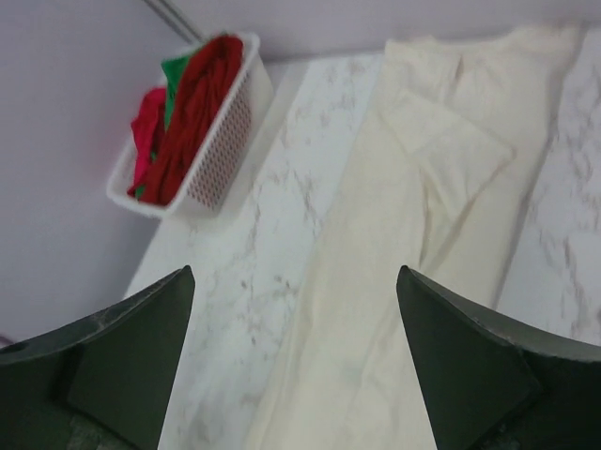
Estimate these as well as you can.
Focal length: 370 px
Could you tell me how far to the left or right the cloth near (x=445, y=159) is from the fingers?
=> Approximately 7.2 in right.
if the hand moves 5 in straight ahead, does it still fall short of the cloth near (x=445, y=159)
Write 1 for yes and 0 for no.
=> 1
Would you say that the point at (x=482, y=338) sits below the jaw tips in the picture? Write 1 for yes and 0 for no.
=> 1.
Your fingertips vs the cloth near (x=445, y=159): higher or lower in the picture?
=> The fingertips are lower in the picture.
